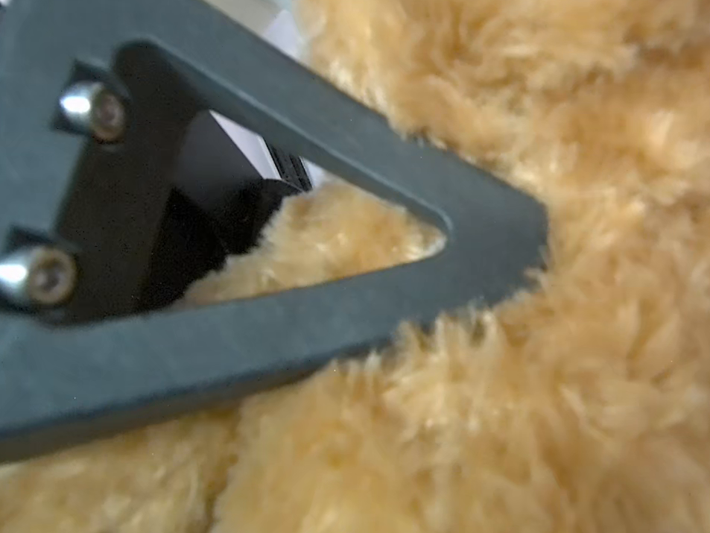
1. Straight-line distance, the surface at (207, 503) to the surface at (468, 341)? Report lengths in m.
Roughly 0.040 metres
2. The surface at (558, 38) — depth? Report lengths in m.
Roughly 0.058 metres
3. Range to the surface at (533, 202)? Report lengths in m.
Roughly 0.063 metres
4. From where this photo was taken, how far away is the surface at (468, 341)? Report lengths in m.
Roughly 0.059 metres
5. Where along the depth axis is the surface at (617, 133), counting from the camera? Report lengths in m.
Roughly 0.061 metres
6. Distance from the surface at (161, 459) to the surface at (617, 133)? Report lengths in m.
Roughly 0.073 metres
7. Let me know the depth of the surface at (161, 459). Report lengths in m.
Roughly 0.073 metres
